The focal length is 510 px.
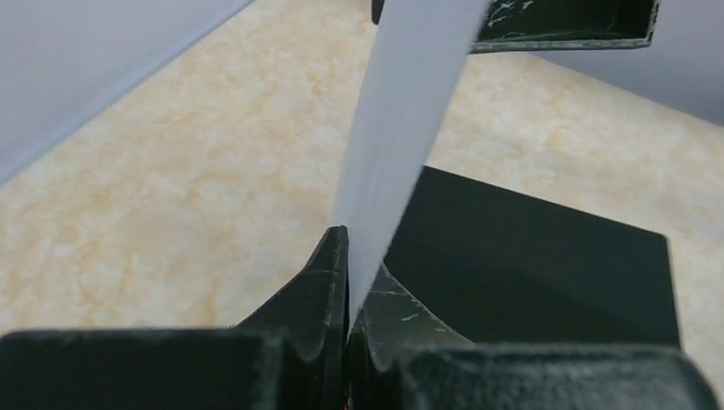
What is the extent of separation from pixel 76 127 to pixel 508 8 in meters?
0.502

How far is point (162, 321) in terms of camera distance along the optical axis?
0.413m

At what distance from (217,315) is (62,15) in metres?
0.329

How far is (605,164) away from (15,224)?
0.615 m

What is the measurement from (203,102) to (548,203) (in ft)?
1.306

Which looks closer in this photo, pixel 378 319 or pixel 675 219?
pixel 378 319

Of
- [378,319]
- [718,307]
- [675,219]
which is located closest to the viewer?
[378,319]

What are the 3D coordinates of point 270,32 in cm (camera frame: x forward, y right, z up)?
(66.7, -12.4, 23.4)

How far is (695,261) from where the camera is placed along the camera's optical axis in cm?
51.2

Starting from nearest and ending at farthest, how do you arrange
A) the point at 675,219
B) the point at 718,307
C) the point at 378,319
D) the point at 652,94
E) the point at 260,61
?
the point at 378,319
the point at 718,307
the point at 675,219
the point at 260,61
the point at 652,94

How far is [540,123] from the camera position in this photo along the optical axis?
61.3 cm

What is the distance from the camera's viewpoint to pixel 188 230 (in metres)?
0.468

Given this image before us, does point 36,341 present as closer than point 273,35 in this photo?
Yes

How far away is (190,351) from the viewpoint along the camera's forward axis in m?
0.033

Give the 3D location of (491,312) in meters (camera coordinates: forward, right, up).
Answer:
(0.452, 0.113, -0.094)

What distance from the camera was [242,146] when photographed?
538mm

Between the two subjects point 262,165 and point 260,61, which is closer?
point 262,165

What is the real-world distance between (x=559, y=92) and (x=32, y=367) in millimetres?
699

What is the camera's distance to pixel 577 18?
0.187 m

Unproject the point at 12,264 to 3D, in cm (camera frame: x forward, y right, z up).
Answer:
(42.7, -30.3, -5.2)

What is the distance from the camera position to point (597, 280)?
0.484 meters

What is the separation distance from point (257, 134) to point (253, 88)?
7.8 cm

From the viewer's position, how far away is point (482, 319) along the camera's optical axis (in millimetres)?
447
